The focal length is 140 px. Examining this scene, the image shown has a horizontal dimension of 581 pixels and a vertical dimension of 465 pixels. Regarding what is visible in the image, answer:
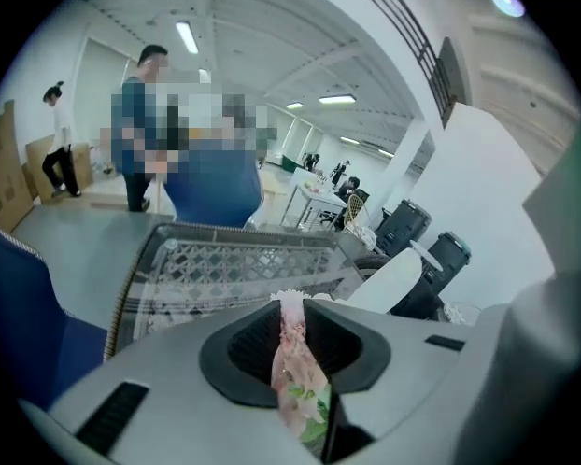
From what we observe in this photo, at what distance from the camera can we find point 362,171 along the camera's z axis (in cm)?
499.3

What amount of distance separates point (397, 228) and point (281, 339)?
266.5cm

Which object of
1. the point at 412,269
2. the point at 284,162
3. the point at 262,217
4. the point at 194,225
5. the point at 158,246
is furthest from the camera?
the point at 284,162

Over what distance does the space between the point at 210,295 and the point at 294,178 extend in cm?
497.5

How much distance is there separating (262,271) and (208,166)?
49.5cm

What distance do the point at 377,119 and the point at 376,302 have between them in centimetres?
445.1

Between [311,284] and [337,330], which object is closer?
[337,330]

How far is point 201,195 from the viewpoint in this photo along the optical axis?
0.556 meters

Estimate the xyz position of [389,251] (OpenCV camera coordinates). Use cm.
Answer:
(169.1, 33.0, 213.8)

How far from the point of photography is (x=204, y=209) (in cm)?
58.9

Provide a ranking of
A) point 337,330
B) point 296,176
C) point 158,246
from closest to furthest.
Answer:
point 337,330 → point 158,246 → point 296,176

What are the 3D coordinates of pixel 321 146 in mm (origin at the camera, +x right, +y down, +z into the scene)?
(1426, -3920, 5745)

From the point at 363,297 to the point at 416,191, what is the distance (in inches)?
130.09

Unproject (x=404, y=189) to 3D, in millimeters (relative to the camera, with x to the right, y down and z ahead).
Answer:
(3794, -1437, 3840)

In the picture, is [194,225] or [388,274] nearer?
[388,274]

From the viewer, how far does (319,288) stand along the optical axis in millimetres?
367

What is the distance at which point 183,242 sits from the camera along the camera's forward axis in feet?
0.997

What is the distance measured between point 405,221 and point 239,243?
8.371 ft

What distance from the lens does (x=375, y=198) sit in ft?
7.423

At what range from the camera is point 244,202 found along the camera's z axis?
0.632 metres

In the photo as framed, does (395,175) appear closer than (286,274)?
No

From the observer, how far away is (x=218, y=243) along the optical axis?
1.160ft

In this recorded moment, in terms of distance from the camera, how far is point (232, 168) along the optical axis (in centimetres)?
56.0
